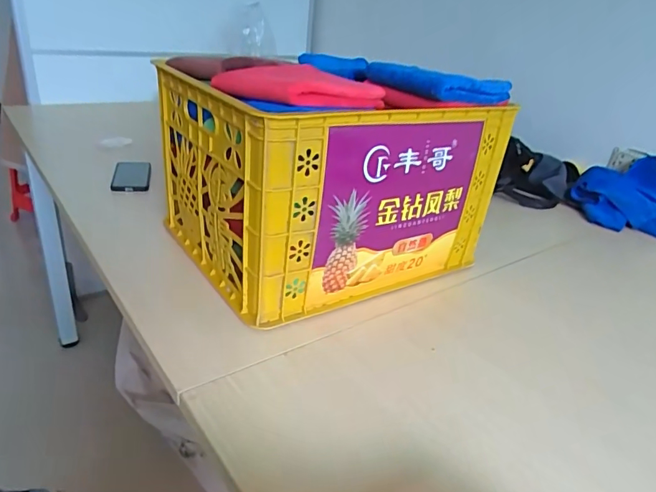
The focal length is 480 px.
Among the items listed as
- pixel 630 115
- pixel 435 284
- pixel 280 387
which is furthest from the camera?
pixel 630 115

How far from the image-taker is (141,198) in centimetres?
157.3

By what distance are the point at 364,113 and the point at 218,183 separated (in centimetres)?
22.4

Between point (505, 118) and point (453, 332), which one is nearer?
point (453, 332)

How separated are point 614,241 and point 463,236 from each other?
491mm

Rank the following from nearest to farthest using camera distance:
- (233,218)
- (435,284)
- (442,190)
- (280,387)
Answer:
1. (280,387)
2. (233,218)
3. (442,190)
4. (435,284)

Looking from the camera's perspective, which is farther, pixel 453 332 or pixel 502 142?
pixel 502 142

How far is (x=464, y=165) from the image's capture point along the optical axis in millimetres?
743

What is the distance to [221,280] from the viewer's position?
71.6cm

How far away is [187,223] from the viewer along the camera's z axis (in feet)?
2.68

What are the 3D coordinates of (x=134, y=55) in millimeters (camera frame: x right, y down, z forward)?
(-696, -686, 1713)

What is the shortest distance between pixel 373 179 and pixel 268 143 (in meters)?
0.17

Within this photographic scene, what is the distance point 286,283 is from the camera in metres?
0.63

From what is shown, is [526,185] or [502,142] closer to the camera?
[502,142]

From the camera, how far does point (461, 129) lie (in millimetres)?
711

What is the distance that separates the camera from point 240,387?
539mm

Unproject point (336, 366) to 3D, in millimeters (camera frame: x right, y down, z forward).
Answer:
(11, 154, 610)

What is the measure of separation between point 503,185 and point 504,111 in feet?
2.24

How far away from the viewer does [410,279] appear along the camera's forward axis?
0.80 metres

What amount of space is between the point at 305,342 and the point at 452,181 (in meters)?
0.34

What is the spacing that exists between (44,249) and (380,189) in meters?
1.65

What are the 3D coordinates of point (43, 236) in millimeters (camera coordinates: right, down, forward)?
(-1073, -36, 1797)

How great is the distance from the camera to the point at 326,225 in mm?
622
